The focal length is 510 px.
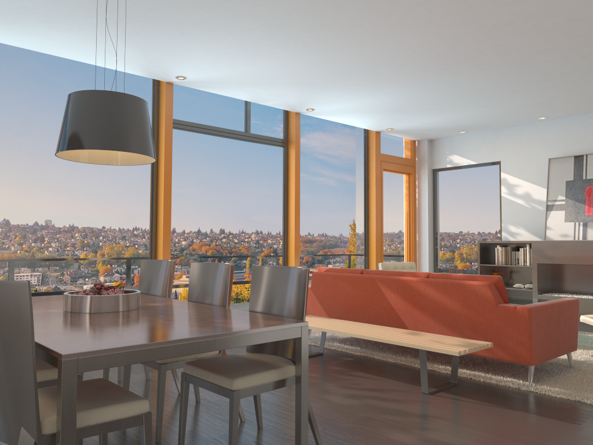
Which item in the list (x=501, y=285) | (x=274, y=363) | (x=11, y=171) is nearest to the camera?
(x=274, y=363)

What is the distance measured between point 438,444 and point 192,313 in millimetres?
1531

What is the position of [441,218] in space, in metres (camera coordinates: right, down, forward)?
(2.81, 0.01, 9.96)

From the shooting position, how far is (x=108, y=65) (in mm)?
5940

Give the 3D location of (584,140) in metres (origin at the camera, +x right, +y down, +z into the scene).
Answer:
(4.50, -1.21, 8.04)

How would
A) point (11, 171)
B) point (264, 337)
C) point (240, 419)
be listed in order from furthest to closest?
point (11, 171) > point (240, 419) > point (264, 337)

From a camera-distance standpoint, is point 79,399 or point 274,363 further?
point 274,363

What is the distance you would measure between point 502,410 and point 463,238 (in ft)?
21.3

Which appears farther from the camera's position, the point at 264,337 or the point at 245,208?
the point at 245,208

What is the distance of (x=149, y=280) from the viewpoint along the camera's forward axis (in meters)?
4.08

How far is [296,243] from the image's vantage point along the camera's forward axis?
26.0 ft

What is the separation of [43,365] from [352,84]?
512cm

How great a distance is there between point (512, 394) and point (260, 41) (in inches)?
155

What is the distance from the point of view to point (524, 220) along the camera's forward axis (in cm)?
869

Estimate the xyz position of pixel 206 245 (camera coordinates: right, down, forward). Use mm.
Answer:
(-1240, 377, 7070)

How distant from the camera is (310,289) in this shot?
555 centimetres

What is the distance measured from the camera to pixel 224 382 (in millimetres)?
2404

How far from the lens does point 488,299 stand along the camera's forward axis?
4035 mm

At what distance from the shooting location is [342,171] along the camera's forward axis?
8974 mm

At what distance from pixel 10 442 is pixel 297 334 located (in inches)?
49.1

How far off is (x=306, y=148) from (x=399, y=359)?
4.46 meters

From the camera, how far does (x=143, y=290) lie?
4.08 m

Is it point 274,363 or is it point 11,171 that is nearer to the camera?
point 274,363
